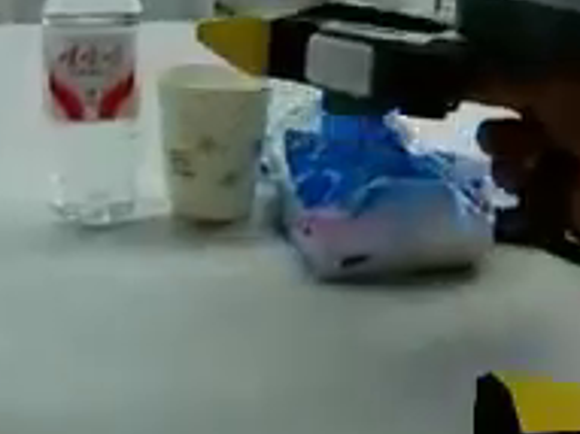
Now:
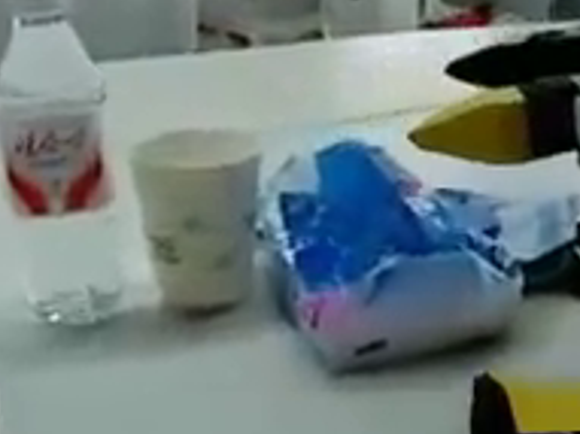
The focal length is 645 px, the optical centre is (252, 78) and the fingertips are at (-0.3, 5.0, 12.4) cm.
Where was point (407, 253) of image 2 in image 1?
[393, 176]
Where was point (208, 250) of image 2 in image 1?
[219, 167]
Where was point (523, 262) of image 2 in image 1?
[500, 208]
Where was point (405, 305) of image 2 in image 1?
[388, 222]
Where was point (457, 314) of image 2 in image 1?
[433, 237]
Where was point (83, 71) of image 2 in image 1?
out of view
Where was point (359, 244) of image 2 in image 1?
[353, 171]
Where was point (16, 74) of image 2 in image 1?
out of view
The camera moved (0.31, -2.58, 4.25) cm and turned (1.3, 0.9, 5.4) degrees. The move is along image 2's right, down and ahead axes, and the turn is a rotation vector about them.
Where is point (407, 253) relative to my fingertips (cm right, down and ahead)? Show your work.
In image 1: (393, 176)
Lens distortion: small
Without the rotation = (393, 176) rotated by (-1.3, -0.9, -5.4) degrees = (392, 177)
Disparity in y = 177 - 253 = -76 px
Pixels from centre = 177 - 78 = 99 px
Depth = (focal length · move down - pixels from centre · move ahead) / disparity = (645 · (-2.58) - 99 · 4.25) / (-76) = (-1664.1 - 420.75) / (-76) = -2084.85 / (-76) = 27.4 cm
Right of the camera ≈ 6.9 cm
Down from the camera ≈ 7.8 cm
From the fingertips = (right, down, depth) - fingertips = (6.9, 7.8, 27.4) - (-0.3, 5.0, 12.4) = (7.2, 2.8, 15.0) cm
Would the fingertips close on that exact spot? no
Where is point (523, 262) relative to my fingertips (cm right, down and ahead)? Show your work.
In image 1: (500, 208)
Lens distortion: too large to triangulate
Depth by eye ≈ 31.2 cm
Right of the camera ≈ 14.4 cm
Down from the camera ≈ 9.8 cm
From the fingertips = (right, down, depth) - fingertips = (14.4, 9.8, 31.2) - (-0.3, 5.0, 12.4) = (14.7, 4.8, 18.8) cm
Would the fingertips close on that exact spot? no
